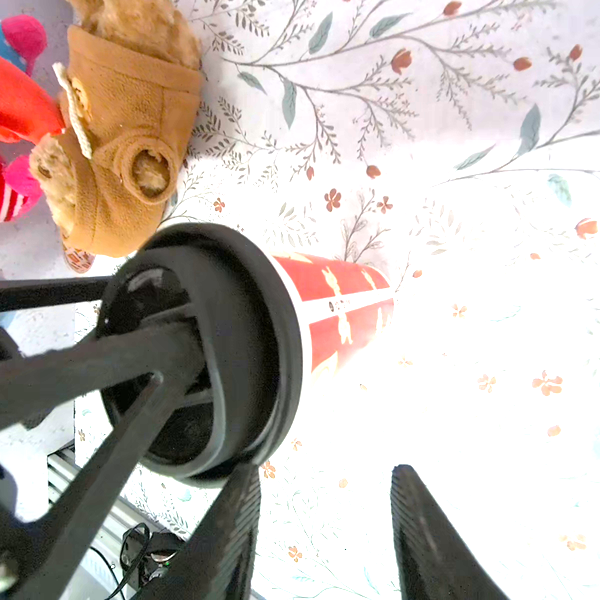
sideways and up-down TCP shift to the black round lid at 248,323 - left 2.5 cm, up 3.2 cm
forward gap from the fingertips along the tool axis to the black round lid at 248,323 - 2.9 cm
